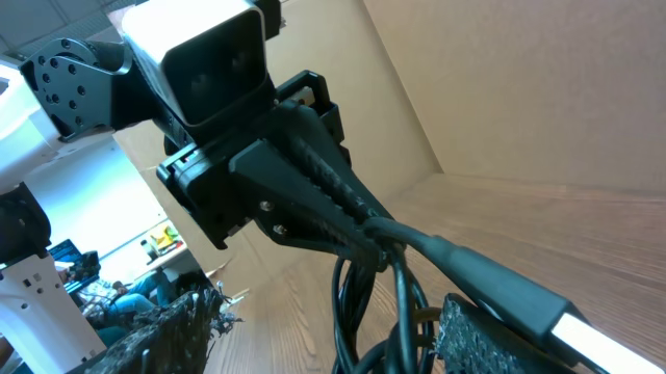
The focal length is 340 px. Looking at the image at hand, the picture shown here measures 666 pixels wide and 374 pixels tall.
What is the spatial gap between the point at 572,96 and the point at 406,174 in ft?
1.844

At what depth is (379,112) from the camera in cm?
101.7

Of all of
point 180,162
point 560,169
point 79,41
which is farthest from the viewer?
point 560,169

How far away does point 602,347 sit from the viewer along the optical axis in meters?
0.056

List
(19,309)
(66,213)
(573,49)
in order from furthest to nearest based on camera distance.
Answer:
(66,213) → (573,49) → (19,309)

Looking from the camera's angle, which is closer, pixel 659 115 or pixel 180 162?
pixel 180 162

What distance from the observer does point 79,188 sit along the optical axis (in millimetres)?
3375

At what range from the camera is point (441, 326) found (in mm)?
94

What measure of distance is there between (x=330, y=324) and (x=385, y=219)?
0.534 meters

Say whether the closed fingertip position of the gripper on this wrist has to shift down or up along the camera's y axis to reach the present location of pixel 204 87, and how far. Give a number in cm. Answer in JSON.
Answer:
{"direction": "up", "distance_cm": 7.1}

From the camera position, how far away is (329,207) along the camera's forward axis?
5.63 inches

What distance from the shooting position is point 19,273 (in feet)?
1.125

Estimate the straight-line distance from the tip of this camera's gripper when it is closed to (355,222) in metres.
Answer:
0.054

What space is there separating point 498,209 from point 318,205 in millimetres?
623

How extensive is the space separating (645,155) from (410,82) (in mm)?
568

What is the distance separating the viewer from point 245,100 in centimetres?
15.1

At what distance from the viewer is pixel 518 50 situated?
55.9 centimetres

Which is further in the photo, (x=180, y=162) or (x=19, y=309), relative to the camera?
(x=19, y=309)

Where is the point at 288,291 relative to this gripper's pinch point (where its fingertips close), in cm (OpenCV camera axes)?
(-10.3, 23.1, 75.2)

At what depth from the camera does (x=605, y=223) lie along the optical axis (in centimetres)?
47.3

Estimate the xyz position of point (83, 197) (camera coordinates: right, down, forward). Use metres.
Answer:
(-2.494, 0.126, 3.389)

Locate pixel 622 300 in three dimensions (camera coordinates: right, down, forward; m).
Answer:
(0.315, 0.124, 0.359)

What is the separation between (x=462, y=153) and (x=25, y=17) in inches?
133.08

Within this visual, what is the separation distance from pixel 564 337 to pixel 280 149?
0.130m

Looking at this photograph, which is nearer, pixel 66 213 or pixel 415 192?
pixel 415 192

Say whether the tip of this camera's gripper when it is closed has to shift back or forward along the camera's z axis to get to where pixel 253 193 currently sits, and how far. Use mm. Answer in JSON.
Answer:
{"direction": "forward", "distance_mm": 65}

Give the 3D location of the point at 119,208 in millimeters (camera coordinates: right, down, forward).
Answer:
(-2180, 236, 3468)
